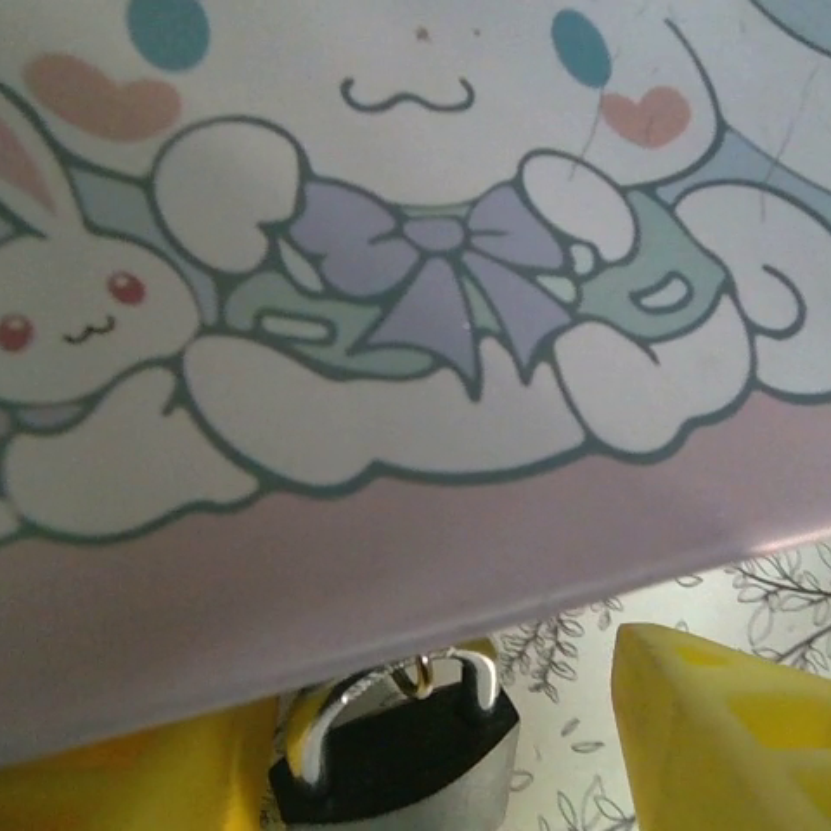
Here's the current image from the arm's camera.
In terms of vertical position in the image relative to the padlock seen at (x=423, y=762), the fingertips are further up.
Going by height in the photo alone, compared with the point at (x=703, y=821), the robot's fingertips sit higher.
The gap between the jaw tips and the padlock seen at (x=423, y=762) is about 1.3 cm.
